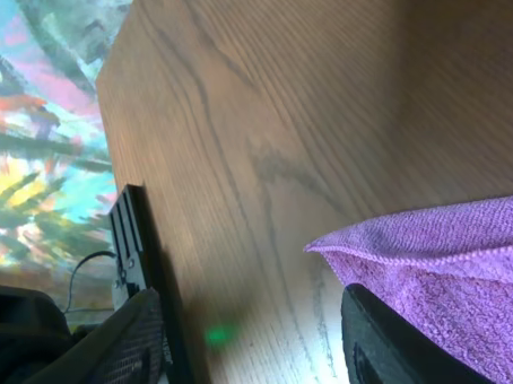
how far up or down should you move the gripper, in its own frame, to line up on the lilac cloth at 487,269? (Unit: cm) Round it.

4 centimetres down

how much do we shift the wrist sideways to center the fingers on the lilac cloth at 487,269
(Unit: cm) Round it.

11 centimetres right

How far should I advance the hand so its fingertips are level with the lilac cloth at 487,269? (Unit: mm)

66 millimetres

